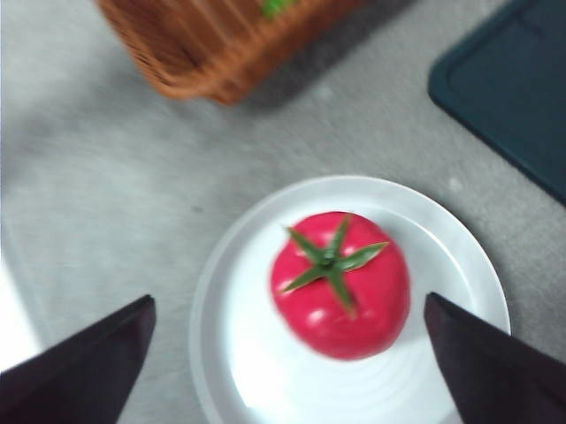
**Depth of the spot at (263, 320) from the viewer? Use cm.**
About 26.4 centimeters

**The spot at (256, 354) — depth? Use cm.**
About 25.8 centimeters

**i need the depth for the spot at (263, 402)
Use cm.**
About 24.6 centimeters

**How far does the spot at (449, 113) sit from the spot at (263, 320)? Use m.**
About 0.191 meters

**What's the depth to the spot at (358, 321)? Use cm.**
About 19.1 centimeters

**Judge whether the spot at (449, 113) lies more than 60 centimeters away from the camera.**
No

